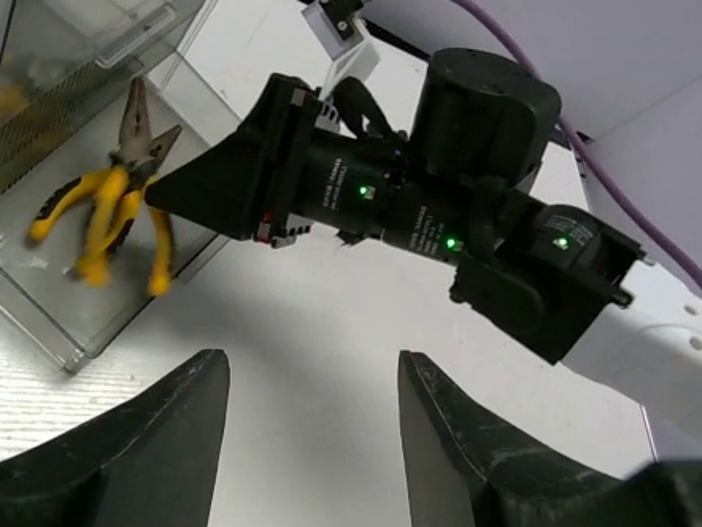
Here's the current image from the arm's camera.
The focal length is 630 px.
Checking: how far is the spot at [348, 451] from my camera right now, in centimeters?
It's 52.2 cm away.
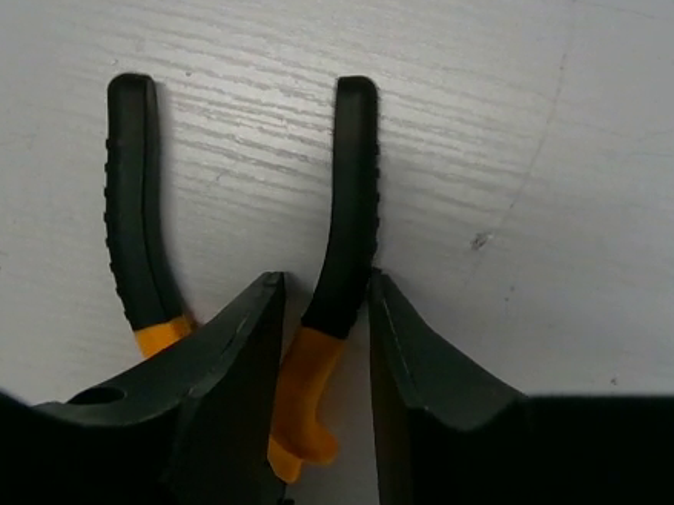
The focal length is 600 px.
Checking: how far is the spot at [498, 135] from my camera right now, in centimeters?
It's 14.3 cm away.
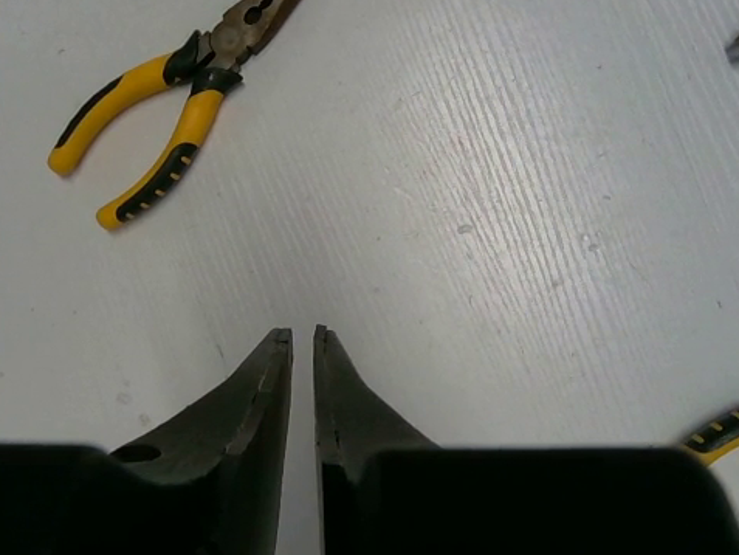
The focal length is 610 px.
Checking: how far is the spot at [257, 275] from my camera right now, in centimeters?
It's 28.7 cm away.
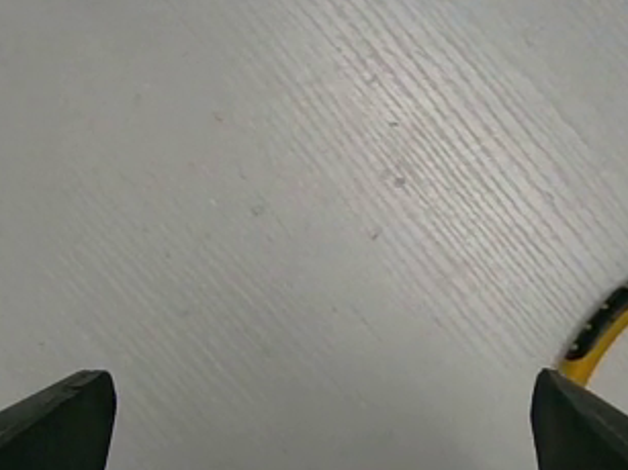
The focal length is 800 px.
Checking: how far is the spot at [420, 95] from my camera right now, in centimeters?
It's 31.2 cm away.
